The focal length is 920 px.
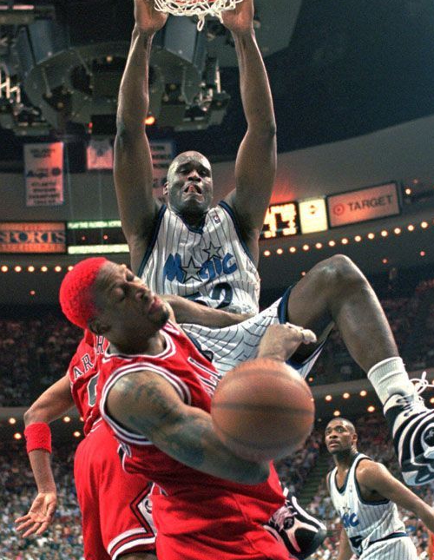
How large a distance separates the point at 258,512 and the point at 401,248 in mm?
24792

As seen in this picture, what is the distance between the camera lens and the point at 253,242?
4.88 metres

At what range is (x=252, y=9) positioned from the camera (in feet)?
16.5

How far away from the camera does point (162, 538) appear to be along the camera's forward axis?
134 inches

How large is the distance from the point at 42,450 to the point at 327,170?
2428 cm

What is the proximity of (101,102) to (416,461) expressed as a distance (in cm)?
1527

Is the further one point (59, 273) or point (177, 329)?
point (59, 273)

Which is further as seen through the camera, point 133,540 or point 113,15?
point 113,15

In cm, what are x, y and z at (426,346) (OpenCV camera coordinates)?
(605, 193, 2639)

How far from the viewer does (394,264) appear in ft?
93.9

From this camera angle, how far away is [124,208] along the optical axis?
15.5ft

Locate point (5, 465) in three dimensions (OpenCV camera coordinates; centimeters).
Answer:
(-609, 536, 2655)

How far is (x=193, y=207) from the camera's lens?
4735 mm

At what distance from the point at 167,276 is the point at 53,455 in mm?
23497

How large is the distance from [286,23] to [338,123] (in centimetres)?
630

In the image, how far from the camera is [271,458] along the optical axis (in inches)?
117

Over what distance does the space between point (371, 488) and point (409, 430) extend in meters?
2.97

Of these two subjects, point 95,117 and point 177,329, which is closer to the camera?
point 177,329

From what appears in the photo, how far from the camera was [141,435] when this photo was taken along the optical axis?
3192 millimetres

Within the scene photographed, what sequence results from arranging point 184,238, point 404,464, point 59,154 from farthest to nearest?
point 59,154, point 184,238, point 404,464

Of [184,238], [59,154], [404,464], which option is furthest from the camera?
[59,154]

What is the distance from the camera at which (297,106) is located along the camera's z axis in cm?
2793

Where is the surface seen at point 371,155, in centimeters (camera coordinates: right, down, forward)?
(472, -378, 2803)
